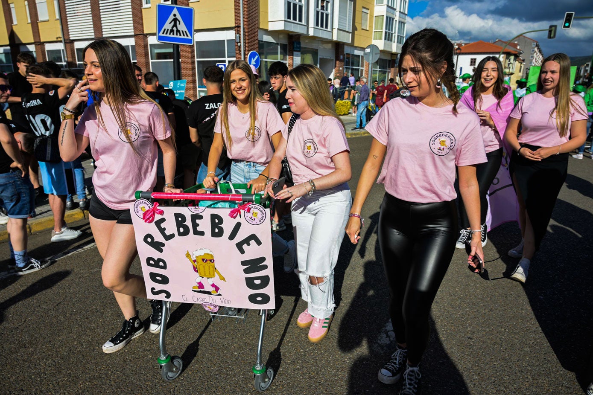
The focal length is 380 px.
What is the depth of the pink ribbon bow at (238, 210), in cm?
220.3
